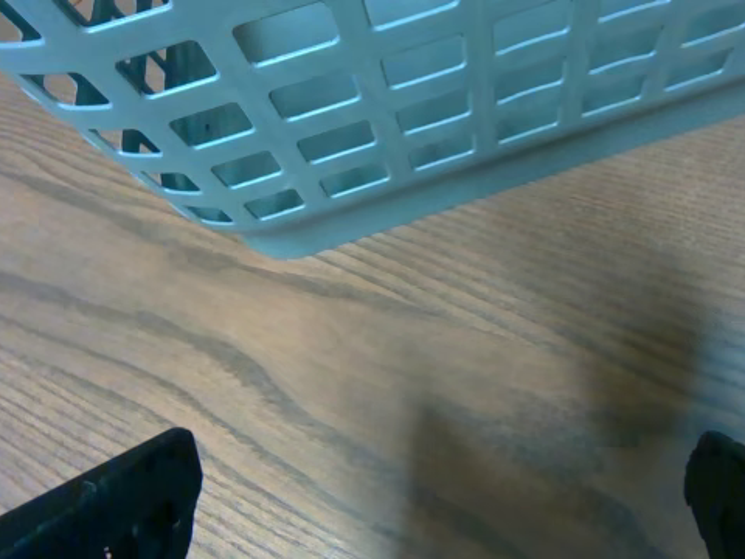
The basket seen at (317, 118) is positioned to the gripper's left.
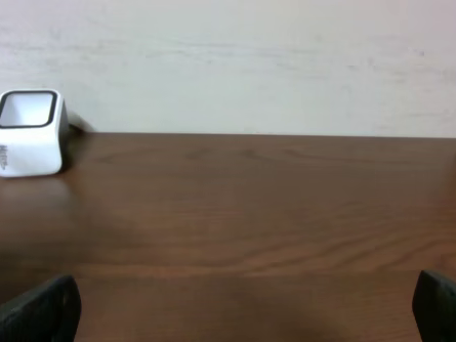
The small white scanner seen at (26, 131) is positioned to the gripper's left.
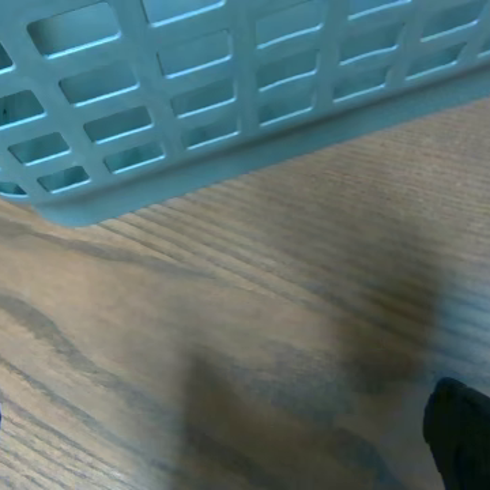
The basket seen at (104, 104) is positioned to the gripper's left.
